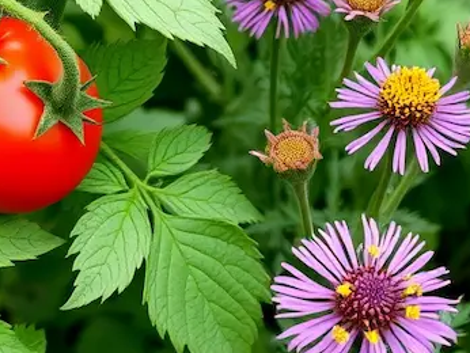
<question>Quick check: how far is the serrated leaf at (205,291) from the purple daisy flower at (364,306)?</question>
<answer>about 5.5cm</answer>
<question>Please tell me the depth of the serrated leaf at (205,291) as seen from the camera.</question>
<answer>about 53.1cm</answer>
